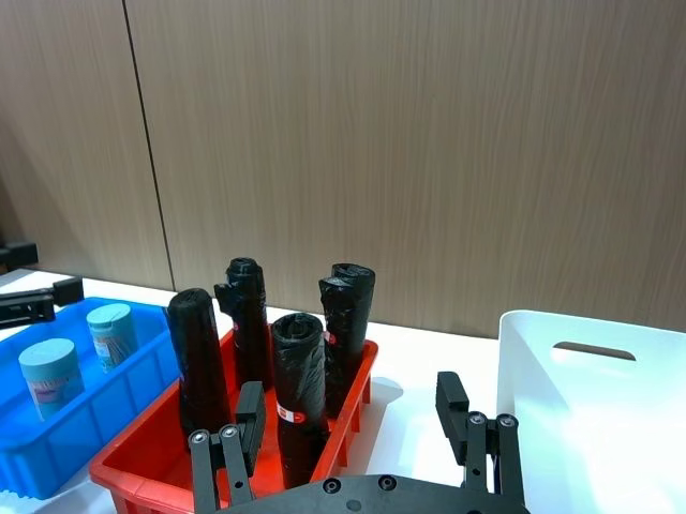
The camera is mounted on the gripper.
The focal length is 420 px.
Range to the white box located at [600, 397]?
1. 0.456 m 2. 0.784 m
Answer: 1
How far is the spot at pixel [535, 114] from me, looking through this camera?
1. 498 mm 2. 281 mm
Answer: 1
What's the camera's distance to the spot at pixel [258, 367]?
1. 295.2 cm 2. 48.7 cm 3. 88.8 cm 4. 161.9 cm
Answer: 2
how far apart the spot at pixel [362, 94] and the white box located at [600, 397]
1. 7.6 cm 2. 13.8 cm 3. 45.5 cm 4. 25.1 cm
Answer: 3
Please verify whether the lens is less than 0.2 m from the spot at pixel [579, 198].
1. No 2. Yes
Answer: 1
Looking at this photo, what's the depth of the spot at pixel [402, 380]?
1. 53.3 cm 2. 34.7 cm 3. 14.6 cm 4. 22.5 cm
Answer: 1
